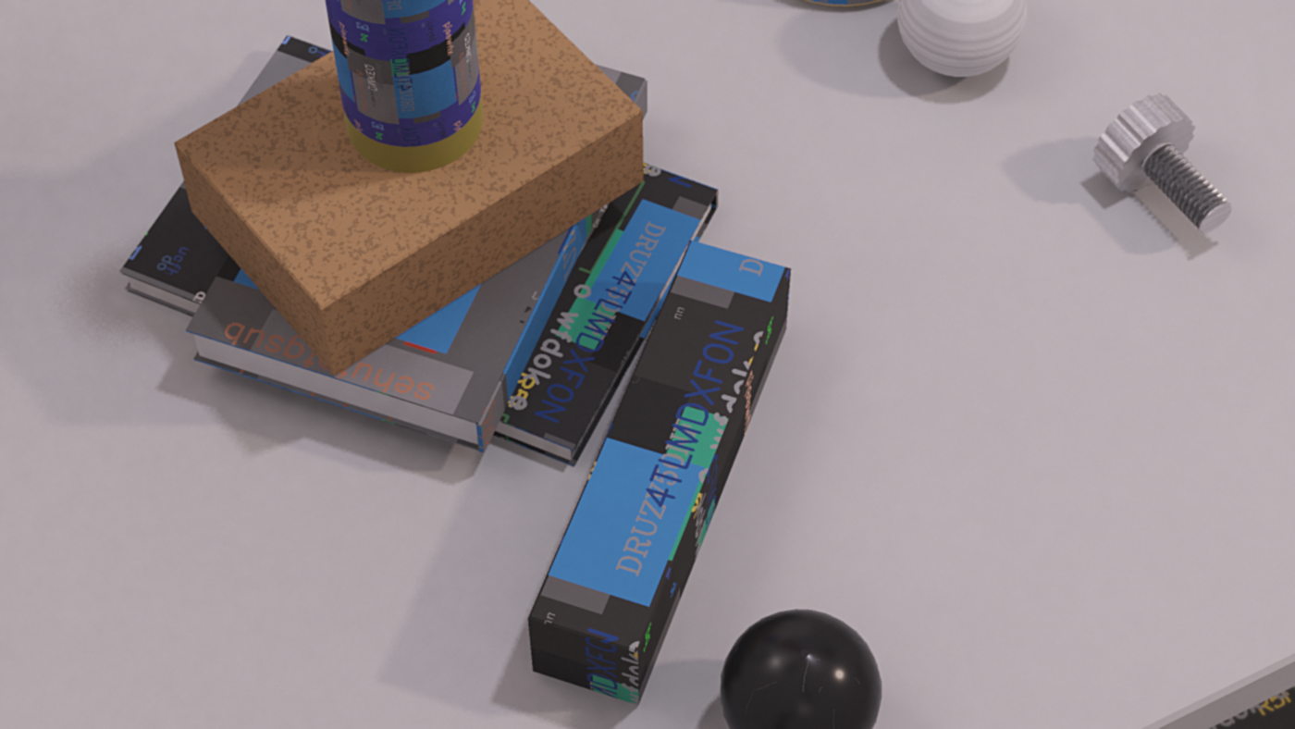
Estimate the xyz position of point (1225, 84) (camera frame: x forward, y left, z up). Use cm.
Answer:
(99.6, -23.6, 11.5)

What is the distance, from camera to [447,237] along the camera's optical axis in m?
0.86

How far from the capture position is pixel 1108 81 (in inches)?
39.25

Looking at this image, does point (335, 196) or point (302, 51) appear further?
point (302, 51)

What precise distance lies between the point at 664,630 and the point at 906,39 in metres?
0.28

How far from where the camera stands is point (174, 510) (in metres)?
0.89

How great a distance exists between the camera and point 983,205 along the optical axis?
96.2cm

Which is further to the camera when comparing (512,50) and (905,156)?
(905,156)

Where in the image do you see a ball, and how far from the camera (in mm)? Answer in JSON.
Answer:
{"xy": [800, 675], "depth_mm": 789}

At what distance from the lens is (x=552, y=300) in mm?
915

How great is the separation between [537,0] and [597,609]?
31.4 cm

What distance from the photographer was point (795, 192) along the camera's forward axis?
3.169ft

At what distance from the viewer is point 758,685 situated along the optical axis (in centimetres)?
79.3

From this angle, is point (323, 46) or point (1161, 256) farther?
point (323, 46)

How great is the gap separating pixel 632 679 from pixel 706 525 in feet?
0.24

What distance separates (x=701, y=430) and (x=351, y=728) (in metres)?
0.16

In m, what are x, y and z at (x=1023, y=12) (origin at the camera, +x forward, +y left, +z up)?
(0.972, -0.150, 0.141)

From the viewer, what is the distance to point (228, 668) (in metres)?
0.85

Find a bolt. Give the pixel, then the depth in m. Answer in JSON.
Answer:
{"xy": [1159, 159], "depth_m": 0.942}
